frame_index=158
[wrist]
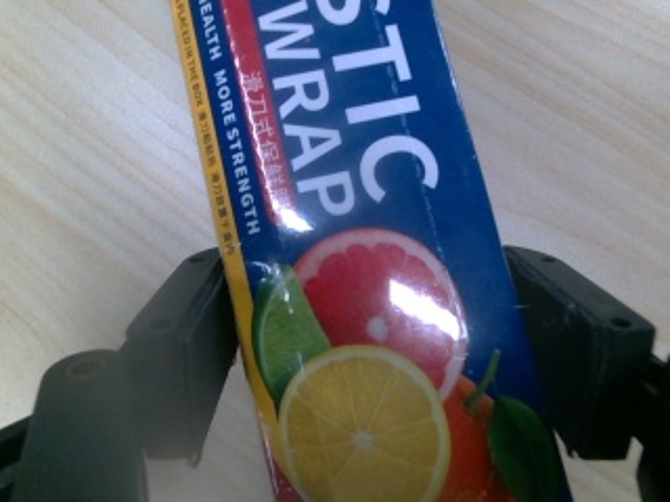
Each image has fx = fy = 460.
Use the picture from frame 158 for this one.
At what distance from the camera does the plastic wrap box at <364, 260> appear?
around 77mm
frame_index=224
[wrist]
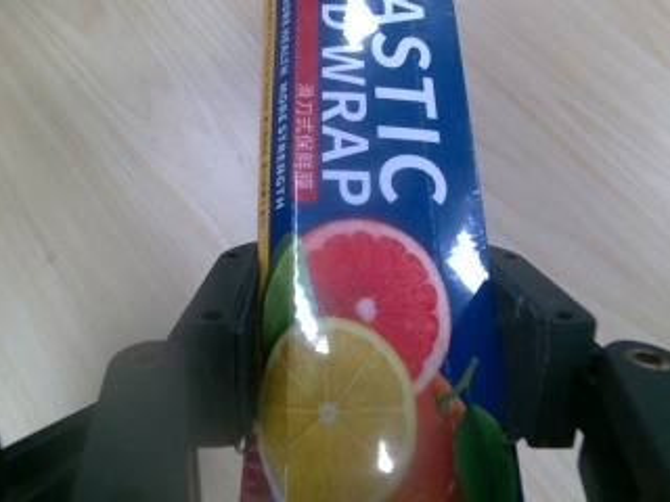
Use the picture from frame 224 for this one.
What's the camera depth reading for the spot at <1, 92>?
around 265mm
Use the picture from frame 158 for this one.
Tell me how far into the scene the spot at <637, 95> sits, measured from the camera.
around 132mm
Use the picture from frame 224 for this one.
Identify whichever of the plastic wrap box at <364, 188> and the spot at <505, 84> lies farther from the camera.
the spot at <505, 84>
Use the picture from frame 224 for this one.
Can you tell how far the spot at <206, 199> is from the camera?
around 242mm
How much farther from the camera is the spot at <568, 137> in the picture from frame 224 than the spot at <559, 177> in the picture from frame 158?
113mm
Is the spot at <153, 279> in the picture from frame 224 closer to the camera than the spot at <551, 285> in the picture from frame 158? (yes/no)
no
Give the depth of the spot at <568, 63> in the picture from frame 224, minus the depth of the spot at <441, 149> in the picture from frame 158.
176mm
